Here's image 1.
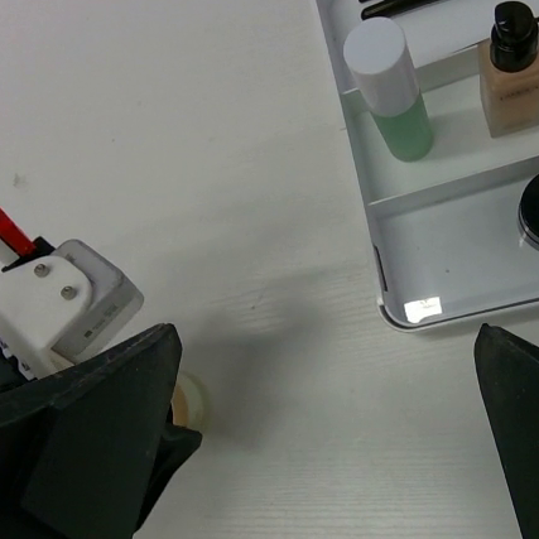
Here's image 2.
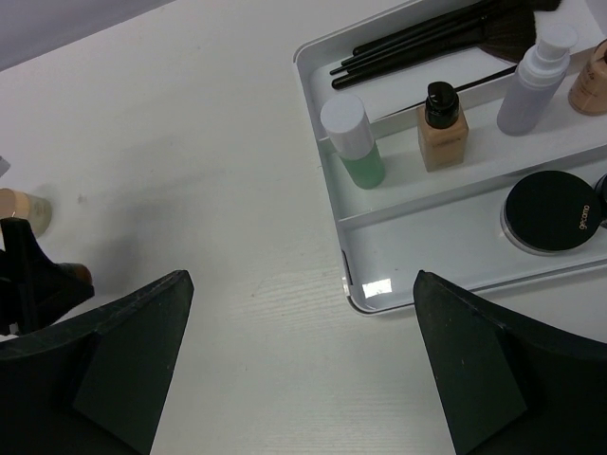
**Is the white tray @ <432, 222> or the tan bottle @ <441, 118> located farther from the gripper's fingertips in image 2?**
the white tray

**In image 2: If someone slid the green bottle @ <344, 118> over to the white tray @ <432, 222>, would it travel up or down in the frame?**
down

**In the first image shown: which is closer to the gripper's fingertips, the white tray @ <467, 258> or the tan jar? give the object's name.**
the white tray

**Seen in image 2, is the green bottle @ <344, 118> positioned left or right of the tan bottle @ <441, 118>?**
left

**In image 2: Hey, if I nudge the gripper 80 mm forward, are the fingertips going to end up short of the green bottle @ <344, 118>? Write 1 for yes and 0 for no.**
1

